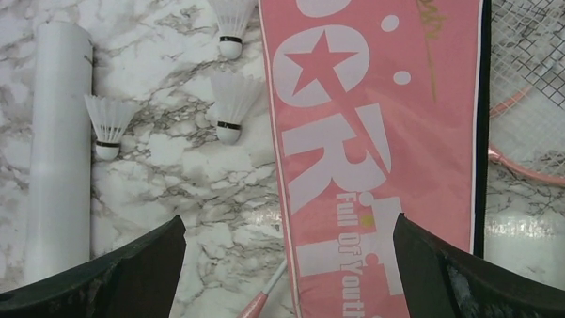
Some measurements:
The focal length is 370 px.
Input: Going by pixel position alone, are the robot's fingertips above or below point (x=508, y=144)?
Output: The robot's fingertips appear below point (x=508, y=144) in the picture.
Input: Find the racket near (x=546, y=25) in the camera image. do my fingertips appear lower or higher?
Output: In the camera image, the fingertips appear lower than the racket near (x=546, y=25).
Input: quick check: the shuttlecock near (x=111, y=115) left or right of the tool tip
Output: Left for the shuttlecock near (x=111, y=115).
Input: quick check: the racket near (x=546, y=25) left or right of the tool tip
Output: Right for the racket near (x=546, y=25).
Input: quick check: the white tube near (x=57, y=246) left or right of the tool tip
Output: Left for the white tube near (x=57, y=246).
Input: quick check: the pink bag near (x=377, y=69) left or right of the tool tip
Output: Right for the pink bag near (x=377, y=69).
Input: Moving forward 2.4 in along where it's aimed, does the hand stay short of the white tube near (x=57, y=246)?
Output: yes
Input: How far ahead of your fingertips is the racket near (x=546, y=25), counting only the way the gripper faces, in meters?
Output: 0.25 m in the pointing direction.
